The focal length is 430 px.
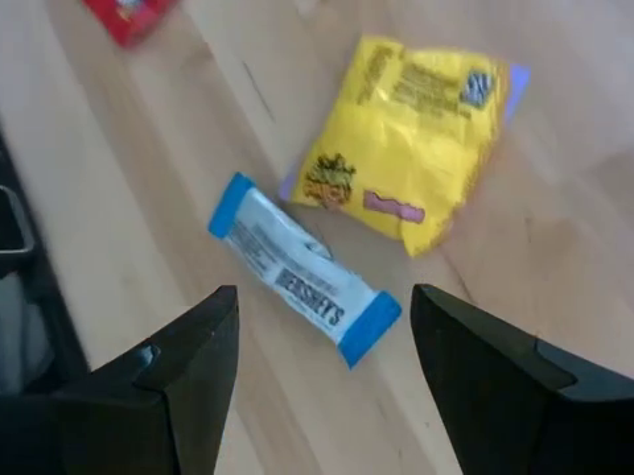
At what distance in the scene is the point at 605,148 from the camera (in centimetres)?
15.8

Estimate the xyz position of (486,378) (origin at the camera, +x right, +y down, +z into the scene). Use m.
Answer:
(0.030, 0.025, 0.078)

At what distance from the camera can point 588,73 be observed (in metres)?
0.160

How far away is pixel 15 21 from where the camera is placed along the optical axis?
0.253 meters

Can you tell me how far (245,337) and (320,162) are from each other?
0.286 feet

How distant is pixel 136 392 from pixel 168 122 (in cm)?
18.6

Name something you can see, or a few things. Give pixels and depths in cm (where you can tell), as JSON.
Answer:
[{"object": "red packet", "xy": [131, 13]}, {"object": "crinkled yellow packet", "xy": [412, 156], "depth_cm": 14.8}, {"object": "blue-and-white wrapper", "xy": [301, 269], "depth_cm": 17.2}]

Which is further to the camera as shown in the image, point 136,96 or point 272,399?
point 136,96

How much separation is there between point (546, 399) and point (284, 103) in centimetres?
16.5

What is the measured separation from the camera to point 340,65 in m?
0.189

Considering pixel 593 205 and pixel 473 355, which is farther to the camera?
pixel 593 205

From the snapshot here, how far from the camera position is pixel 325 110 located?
0.623ft

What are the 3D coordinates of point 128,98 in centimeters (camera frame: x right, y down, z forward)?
(-10.1, -7.4, 22.4)

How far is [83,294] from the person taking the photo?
226 millimetres

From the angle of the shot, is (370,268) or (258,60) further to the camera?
(258,60)

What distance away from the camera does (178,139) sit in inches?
8.37

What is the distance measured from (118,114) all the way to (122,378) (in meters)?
0.203

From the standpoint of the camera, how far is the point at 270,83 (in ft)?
0.653
